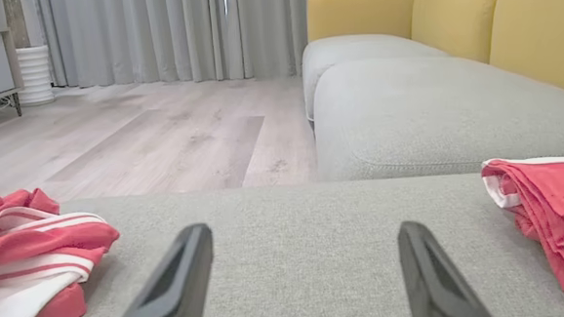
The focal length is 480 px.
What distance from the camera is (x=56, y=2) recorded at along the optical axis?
367.2 cm

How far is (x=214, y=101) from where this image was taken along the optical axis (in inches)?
116.46

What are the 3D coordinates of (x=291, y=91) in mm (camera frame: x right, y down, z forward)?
(63, -432, 3146)

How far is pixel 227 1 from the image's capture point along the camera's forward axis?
365.6cm

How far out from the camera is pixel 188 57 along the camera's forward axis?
3766mm

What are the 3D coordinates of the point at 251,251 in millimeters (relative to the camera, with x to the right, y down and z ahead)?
(-23, 71, 361)

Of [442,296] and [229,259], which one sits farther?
[229,259]

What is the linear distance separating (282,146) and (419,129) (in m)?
1.20

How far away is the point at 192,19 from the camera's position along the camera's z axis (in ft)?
12.08

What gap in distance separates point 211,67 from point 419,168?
3.27 metres

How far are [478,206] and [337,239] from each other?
13.5cm

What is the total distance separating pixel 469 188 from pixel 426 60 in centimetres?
109.7

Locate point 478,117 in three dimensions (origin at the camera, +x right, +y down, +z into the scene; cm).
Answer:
(32.5, -6.8, 78.2)

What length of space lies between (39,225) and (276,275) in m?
0.18

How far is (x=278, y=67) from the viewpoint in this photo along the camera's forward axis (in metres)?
3.78

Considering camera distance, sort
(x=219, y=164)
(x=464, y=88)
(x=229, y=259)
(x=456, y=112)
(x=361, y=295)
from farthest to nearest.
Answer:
(x=219, y=164), (x=464, y=88), (x=456, y=112), (x=229, y=259), (x=361, y=295)

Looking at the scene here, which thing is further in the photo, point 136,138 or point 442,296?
point 136,138

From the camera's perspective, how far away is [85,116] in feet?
9.04

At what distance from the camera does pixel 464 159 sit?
0.68 meters

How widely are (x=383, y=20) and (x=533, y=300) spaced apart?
269.4 cm

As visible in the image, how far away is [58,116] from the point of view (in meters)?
2.79

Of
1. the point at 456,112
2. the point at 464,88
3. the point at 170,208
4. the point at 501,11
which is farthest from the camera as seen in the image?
the point at 501,11

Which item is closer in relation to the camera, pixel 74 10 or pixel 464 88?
pixel 464 88
